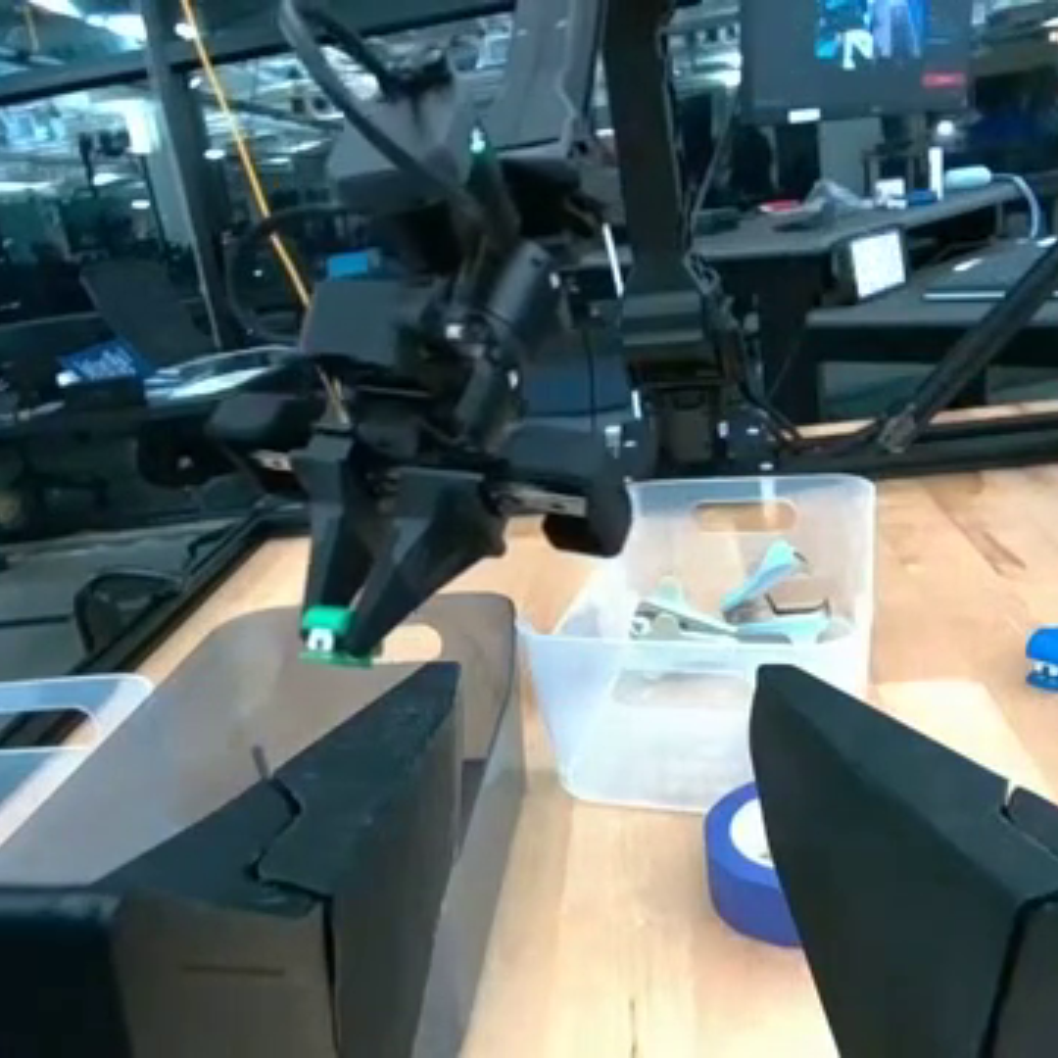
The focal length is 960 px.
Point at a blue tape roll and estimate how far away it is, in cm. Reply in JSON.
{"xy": [747, 894], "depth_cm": 33.1}
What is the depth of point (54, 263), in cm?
363.9
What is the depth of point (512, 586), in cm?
67.5
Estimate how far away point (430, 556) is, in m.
0.37
